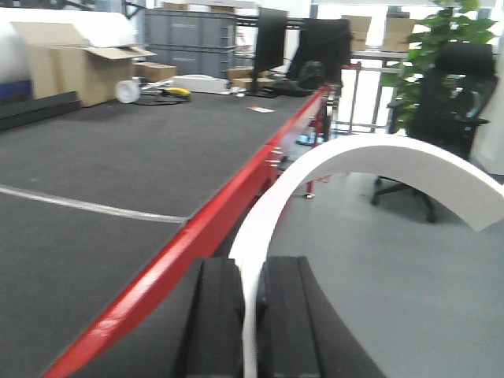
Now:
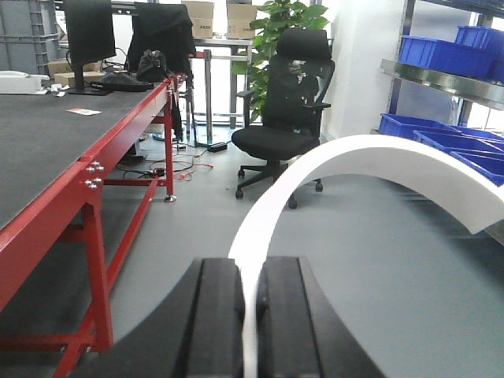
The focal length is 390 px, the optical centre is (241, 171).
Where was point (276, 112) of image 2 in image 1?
[423, 125]
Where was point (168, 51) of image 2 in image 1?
[327, 62]
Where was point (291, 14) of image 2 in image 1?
[454, 28]
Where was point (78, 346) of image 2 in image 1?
hidden
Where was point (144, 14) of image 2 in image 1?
[311, 29]
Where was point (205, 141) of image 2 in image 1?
hidden
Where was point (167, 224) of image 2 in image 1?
[303, 215]
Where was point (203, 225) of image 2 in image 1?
[336, 221]
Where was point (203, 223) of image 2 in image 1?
[337, 220]
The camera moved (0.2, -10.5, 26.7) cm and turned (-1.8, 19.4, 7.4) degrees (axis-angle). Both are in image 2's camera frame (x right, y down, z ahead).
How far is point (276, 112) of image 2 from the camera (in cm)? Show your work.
Same point in image 1: (423, 125)
Lens distortion: small
Corrected for the turn = (423, 125) rotated by (1.8, -19.4, -7.4) degrees = (273, 104)
Shift in y = 104 − 112 = -8 px, too small to triangulate
Depth by eye ≈ 283.3 cm
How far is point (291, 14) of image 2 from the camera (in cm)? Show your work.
Same point in image 1: (454, 28)
Lens distortion: small
Corrected for the turn = (454, 28) rotated by (1.8, -19.4, -7.4) degrees = (288, 14)
Shift in x = 288 − 291 = -3 px, too small to triangulate
Depth by eye ≈ 313.3 cm
